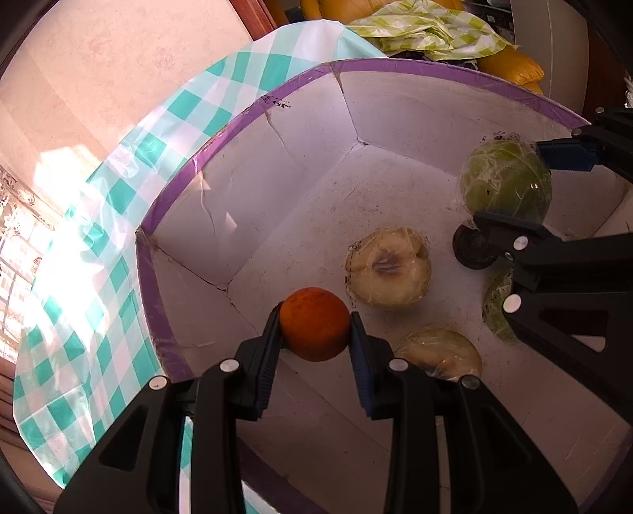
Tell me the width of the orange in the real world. About 3.2 cm.
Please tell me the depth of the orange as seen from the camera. About 10.6 cm.
